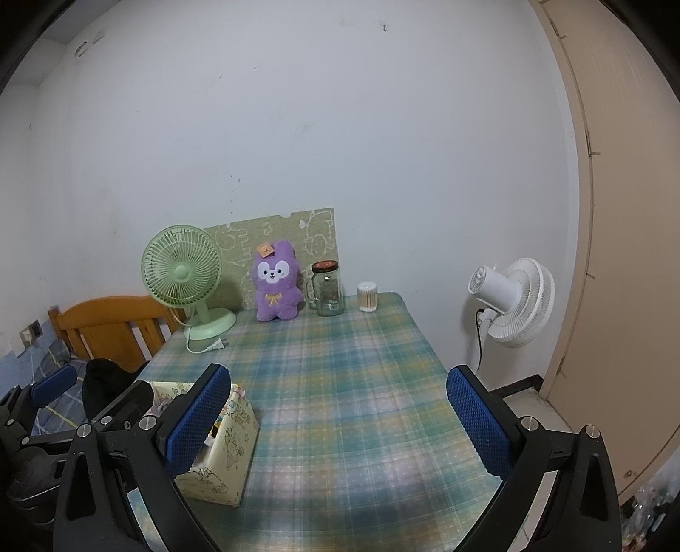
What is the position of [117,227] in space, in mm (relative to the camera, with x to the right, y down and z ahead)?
(-806, -238, 682)

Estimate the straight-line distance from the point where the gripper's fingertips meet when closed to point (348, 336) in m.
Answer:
0.497

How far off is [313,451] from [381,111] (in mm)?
842

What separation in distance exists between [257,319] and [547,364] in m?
1.455

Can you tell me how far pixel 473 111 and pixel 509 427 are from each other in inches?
37.26

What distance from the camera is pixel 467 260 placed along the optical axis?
0.823m

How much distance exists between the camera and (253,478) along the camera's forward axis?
0.939 feet

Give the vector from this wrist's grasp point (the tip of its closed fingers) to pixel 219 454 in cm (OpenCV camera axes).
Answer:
(-13.5, 14.7, 10.3)

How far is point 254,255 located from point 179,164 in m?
0.401

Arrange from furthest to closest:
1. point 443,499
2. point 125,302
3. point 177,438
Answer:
point 125,302 → point 443,499 → point 177,438

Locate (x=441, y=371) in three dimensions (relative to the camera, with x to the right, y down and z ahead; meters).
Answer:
(0.199, 0.150, 0.459)

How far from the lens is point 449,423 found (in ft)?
1.119

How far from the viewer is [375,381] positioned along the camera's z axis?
0.466m

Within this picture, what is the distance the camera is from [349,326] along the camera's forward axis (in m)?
0.664

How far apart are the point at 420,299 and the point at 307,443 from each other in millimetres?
645

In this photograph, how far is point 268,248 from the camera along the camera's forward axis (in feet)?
2.411

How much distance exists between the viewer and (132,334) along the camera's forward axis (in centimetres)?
82.2

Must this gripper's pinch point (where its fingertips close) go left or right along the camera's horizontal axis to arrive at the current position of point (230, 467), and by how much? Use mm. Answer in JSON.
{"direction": "left", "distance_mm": 130}

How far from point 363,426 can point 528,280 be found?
0.639 m

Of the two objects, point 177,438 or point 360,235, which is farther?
point 360,235

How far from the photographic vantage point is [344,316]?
723 millimetres

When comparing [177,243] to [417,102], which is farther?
[417,102]

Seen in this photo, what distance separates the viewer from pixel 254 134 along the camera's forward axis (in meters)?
0.637

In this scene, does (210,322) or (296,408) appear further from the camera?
(210,322)

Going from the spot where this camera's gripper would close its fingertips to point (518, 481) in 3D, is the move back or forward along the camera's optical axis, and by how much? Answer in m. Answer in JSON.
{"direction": "back", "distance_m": 0.088}

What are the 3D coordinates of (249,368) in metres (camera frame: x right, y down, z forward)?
(-0.193, 0.166, 0.533)

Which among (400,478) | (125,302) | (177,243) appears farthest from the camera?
(125,302)
